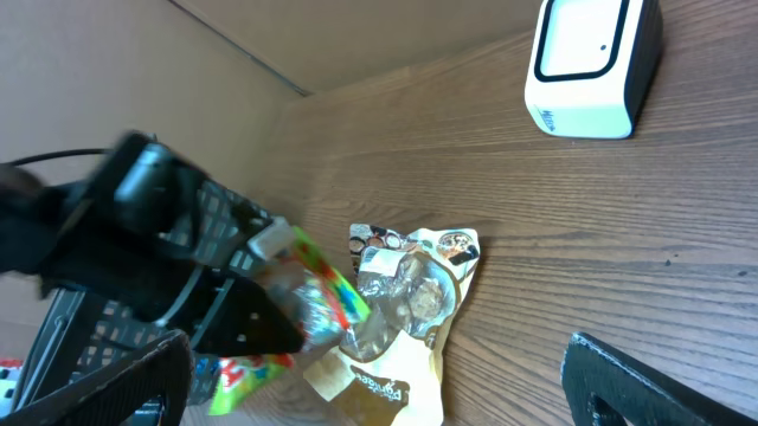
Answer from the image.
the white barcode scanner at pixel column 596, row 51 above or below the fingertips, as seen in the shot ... above
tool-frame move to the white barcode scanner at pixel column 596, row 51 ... 18 centimeters to the right / 6 centimeters up / 27 centimeters forward
